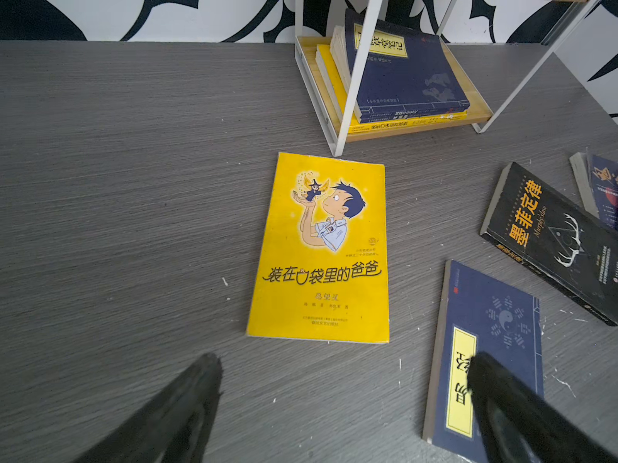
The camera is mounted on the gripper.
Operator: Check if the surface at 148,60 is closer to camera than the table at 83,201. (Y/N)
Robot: N
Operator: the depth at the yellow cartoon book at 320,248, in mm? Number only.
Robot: 304
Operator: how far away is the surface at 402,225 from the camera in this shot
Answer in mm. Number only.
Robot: 342
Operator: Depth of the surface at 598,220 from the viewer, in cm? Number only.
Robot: 35.4
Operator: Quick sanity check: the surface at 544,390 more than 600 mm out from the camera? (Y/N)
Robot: N
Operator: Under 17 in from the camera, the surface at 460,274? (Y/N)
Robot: Y
